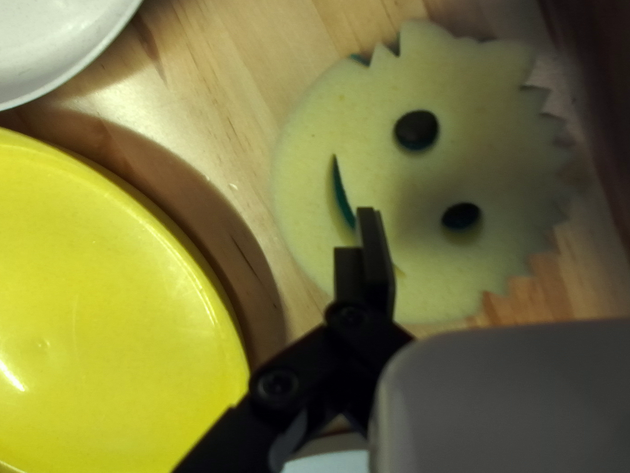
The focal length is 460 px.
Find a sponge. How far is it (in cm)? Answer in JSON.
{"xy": [422, 167], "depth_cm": 17.0}
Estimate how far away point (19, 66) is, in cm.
19.1
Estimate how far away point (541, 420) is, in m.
0.06
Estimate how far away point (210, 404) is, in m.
0.25
